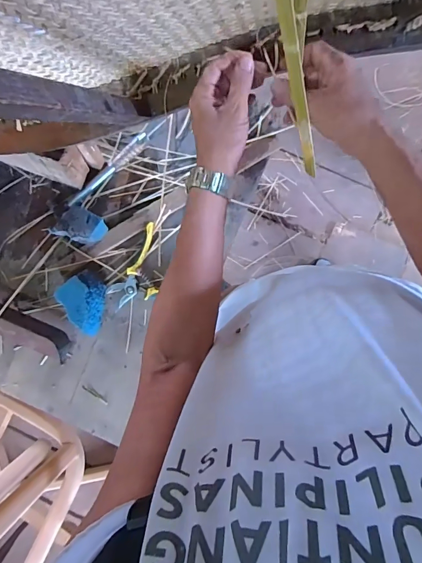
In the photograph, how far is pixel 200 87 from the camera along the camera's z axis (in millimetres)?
425

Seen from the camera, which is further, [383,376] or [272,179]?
[272,179]

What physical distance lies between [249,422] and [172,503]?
0.278 ft

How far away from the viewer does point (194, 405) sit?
32.9cm

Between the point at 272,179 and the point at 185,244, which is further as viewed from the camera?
the point at 272,179

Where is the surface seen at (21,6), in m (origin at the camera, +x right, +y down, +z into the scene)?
(-0.134, -0.195, 0.261)

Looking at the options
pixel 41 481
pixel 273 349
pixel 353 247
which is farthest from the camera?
pixel 353 247

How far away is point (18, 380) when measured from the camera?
2.552 feet

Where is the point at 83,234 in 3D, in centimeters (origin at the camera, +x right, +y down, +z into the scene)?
(-23.5, -8.8, 68.0)

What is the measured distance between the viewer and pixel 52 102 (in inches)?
11.31

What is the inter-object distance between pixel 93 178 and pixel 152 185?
0.386 feet

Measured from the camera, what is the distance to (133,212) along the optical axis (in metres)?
0.72

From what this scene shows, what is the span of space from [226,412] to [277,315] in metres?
0.14

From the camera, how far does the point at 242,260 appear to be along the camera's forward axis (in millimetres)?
1412

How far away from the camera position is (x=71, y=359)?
75.3 cm

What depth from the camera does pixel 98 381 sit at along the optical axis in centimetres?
76.2

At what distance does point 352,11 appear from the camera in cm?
42.4

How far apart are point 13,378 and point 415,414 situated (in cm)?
78.8

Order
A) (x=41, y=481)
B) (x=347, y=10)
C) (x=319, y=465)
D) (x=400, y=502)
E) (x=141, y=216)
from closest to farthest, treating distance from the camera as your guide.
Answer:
(x=400, y=502) < (x=319, y=465) < (x=347, y=10) < (x=141, y=216) < (x=41, y=481)

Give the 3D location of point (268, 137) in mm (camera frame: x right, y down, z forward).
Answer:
(105, -263, 671)

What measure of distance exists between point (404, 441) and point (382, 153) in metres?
0.28

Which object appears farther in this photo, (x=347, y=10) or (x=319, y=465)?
(x=347, y=10)

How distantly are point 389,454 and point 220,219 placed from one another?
0.30 m
